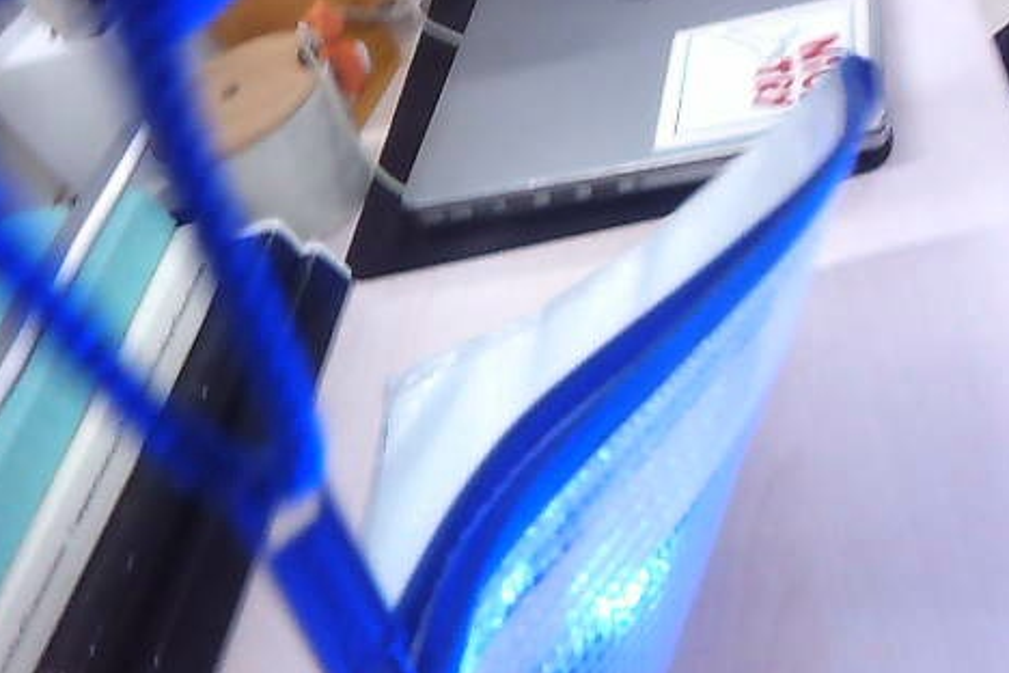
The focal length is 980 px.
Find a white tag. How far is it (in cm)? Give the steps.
Pixel: (740, 74)
Edge pixels: (663, 94), (869, 50)
Span in the image = √((869 − 663)² + (94 − 50)²) = 211 px
True span ≈ 9.2 cm
Distance = focal length × true span / span in the image = 980 × 9.2 / 211 = 42.7 cm
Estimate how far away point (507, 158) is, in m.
0.482
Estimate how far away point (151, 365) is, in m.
0.417
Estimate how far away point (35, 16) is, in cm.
55.5
